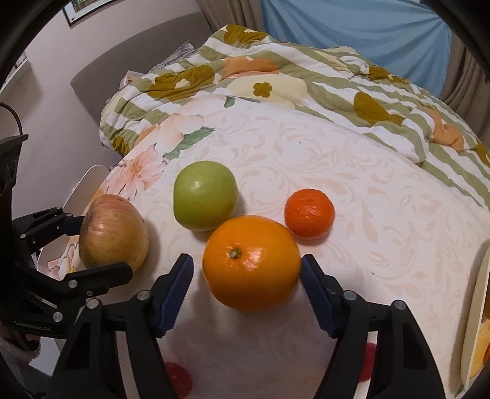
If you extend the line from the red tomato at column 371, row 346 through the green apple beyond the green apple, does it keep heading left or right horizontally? left
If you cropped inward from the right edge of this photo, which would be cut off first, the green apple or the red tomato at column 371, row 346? the red tomato
